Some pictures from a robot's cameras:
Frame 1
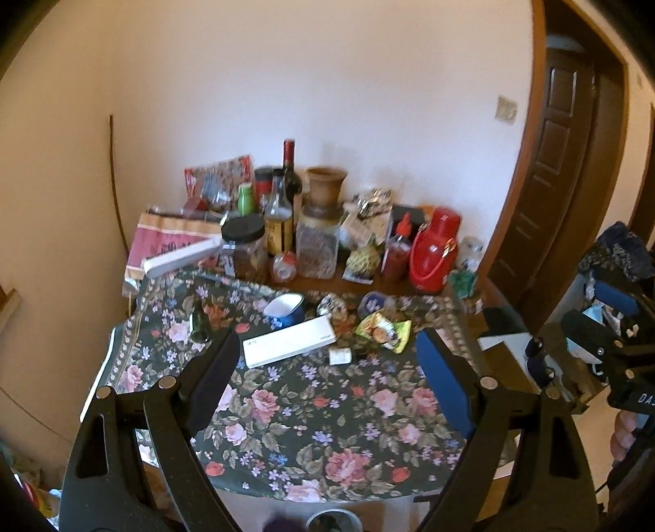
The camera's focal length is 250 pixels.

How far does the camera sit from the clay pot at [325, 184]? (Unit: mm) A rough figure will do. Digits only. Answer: 479
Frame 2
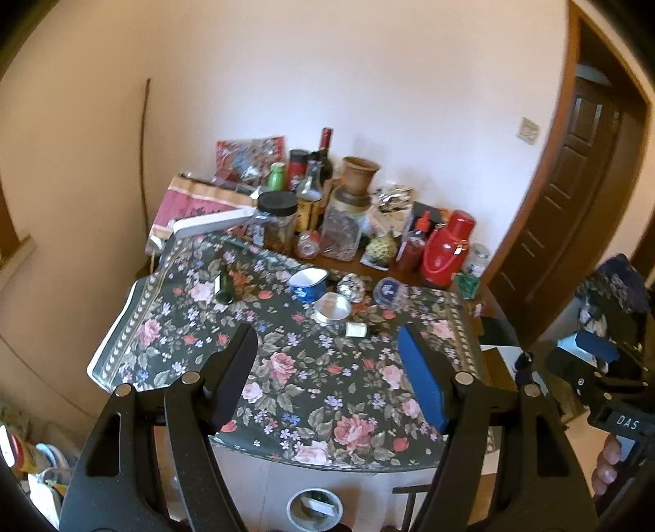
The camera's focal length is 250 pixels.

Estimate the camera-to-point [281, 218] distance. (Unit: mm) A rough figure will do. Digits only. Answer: 514
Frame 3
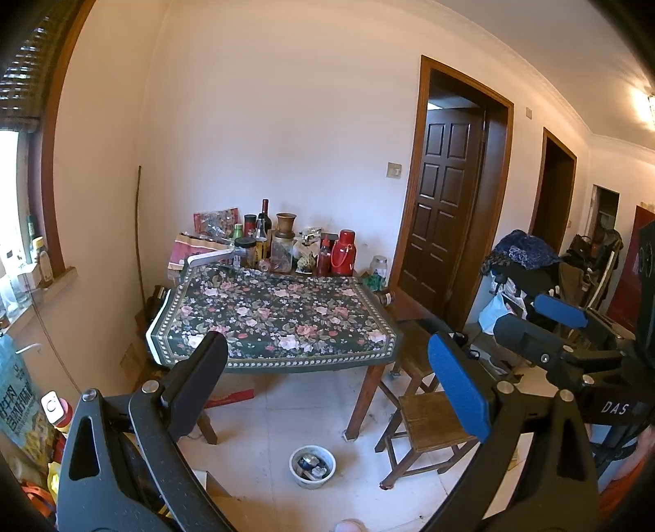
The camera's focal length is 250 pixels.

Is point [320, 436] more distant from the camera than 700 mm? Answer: yes
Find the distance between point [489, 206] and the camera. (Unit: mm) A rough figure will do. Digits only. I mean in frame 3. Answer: 1617
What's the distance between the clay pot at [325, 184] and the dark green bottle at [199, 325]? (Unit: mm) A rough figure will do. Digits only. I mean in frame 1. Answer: 361
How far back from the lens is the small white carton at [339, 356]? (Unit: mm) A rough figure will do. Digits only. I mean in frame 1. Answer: 396
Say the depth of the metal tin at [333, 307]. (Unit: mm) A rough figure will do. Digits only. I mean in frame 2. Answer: 491
